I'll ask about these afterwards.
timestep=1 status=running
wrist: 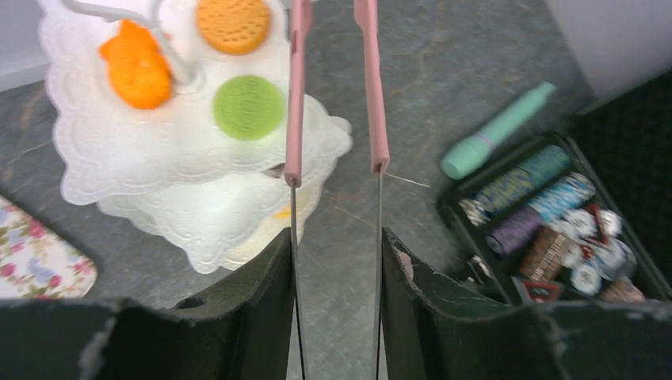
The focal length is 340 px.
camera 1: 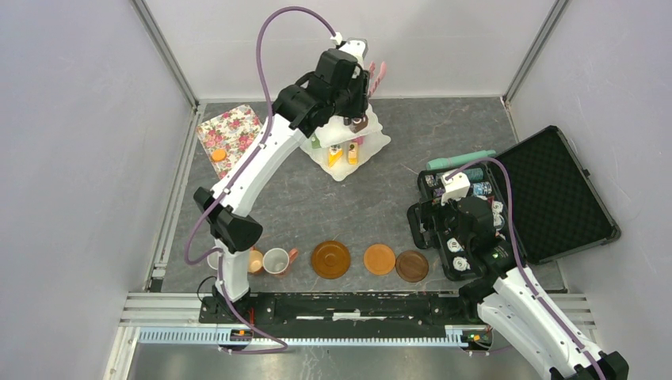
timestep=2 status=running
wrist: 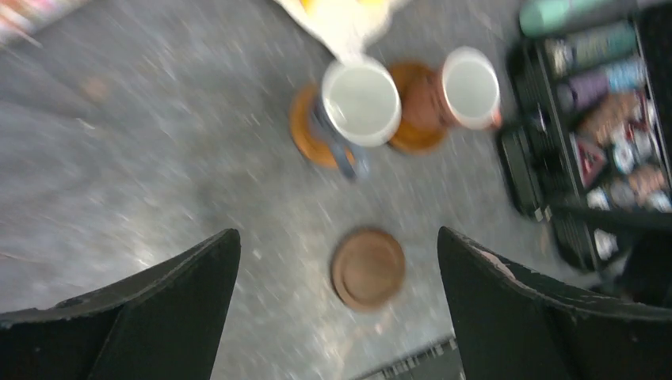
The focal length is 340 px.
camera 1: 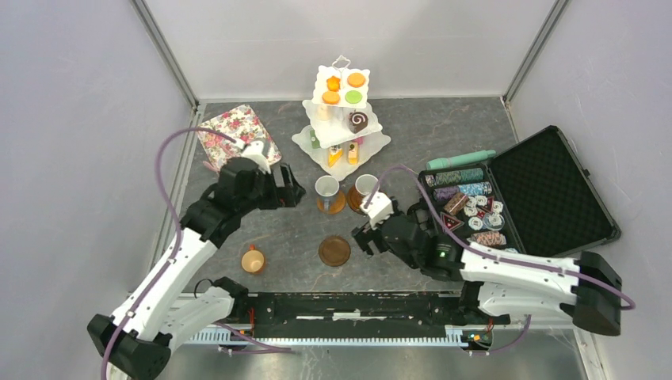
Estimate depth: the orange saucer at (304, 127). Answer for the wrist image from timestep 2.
13.8in
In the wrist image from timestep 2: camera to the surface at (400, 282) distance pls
15.4in
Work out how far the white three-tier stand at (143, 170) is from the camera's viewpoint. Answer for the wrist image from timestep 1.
8.0in
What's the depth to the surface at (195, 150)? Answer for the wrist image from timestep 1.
8.4in
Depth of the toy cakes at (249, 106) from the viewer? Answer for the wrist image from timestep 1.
8.7in
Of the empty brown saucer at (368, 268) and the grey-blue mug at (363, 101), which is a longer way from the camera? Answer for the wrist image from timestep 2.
the empty brown saucer
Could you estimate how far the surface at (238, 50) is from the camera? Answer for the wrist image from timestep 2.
13.1in
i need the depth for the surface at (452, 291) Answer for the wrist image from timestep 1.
3.2in
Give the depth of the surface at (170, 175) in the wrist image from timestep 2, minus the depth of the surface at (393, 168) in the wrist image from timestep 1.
-7.7in
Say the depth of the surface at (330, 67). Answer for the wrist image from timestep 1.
20.2in
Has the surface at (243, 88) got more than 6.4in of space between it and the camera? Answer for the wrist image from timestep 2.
yes
